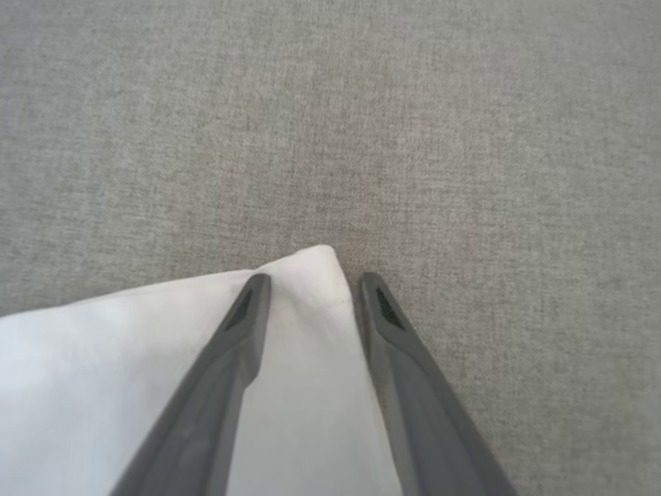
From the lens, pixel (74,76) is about 10 cm away.
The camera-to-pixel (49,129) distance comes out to 10 cm.
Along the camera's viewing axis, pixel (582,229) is 9 cm out.
